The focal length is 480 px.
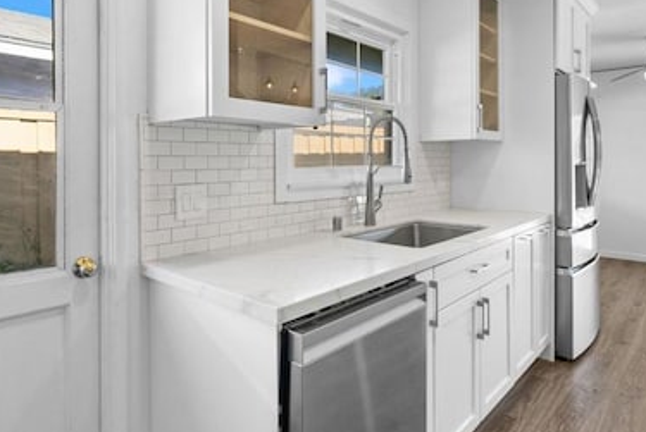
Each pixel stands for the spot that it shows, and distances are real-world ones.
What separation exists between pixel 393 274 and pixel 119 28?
121 cm

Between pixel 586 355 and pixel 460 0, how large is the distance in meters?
2.46

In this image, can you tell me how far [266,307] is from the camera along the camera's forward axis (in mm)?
1218

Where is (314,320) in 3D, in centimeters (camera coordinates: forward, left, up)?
(132, 3, -28)

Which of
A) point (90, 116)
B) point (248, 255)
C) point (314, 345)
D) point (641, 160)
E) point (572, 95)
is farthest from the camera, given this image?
point (641, 160)

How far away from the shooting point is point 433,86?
3150 mm

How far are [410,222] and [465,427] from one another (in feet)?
3.59

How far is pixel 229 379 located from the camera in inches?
53.2

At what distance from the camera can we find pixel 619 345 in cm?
362

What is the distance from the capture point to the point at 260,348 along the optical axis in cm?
126

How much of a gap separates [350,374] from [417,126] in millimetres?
2189

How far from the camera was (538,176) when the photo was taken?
328 centimetres

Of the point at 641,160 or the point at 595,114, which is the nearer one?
the point at 595,114

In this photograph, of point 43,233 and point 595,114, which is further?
point 595,114

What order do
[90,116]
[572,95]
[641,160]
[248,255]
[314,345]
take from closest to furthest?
[314,345] → [90,116] → [248,255] → [572,95] → [641,160]

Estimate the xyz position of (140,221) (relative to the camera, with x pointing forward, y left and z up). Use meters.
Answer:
(1.61, 0.63, -0.02)

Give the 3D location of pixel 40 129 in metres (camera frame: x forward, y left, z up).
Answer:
(1.39, 0.87, 0.26)

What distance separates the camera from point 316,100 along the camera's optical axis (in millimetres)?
1755

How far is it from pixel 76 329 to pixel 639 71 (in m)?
6.59

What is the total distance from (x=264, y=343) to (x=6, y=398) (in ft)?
2.66

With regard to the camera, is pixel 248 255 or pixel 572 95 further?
pixel 572 95

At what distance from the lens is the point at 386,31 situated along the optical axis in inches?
114

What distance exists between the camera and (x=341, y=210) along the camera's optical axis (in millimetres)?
2589
